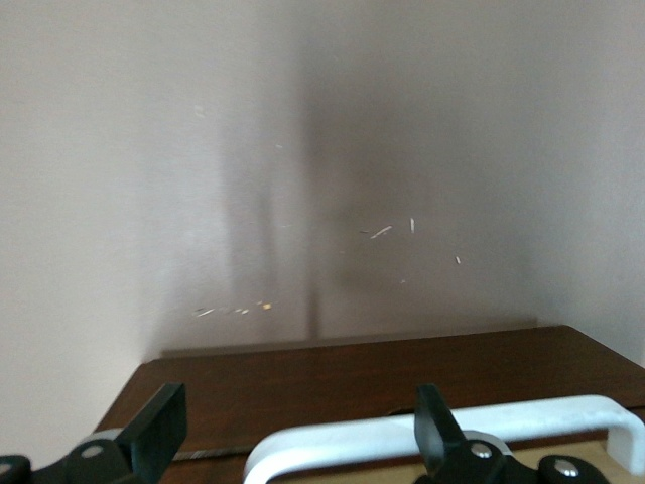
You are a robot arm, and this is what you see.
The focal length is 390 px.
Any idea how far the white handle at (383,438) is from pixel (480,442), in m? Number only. 0.052
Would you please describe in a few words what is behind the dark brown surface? A scuffed, pale wall
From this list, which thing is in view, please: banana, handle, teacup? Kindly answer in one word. Handle
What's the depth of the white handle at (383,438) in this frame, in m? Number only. 0.150
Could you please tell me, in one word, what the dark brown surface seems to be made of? Wood
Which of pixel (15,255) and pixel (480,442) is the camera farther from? pixel (15,255)
